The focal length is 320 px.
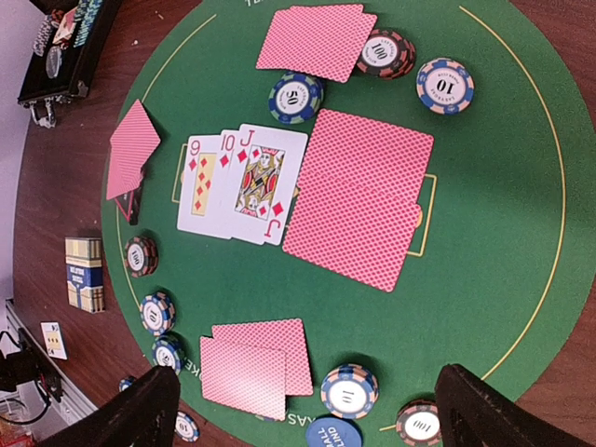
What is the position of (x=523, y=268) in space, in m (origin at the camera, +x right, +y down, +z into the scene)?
(0.150, 0.032, 0.177)

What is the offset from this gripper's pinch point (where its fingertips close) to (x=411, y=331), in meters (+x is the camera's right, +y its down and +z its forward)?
(0.074, 0.023, 0.112)

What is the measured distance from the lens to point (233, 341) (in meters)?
0.254

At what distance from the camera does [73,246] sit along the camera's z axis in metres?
0.328

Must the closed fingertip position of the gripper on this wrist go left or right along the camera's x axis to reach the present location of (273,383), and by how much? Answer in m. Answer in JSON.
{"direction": "left", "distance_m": 0.026}

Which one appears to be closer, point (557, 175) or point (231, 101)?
point (557, 175)

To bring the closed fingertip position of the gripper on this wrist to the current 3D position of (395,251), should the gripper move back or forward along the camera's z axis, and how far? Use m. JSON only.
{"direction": "forward", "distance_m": 0.118}

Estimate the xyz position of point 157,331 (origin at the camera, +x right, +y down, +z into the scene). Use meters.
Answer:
(-0.141, 0.106, 0.273)

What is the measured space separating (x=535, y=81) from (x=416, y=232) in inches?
5.82

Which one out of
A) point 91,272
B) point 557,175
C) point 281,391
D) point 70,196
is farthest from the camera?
point 70,196

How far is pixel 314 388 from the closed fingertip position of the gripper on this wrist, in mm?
157

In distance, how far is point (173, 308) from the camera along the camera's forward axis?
280mm

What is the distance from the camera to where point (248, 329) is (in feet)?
0.820

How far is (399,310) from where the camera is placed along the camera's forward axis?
0.682 ft

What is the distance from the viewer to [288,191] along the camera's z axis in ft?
0.785

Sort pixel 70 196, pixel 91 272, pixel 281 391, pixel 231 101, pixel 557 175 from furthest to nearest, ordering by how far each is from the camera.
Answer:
pixel 70 196 > pixel 91 272 > pixel 231 101 > pixel 281 391 > pixel 557 175

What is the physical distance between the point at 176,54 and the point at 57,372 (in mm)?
550

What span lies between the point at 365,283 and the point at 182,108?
0.769 ft

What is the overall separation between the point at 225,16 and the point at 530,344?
393 mm

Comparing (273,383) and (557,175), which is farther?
(273,383)

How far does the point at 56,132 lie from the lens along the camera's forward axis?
1.309 feet

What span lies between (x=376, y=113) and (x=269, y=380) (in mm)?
224

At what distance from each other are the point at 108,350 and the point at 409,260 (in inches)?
14.69

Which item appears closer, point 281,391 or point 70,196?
point 281,391

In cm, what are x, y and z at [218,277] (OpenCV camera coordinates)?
(-7.2, 4.9, 26.2)

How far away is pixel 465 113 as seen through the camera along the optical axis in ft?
0.632

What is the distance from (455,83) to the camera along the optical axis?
182 mm
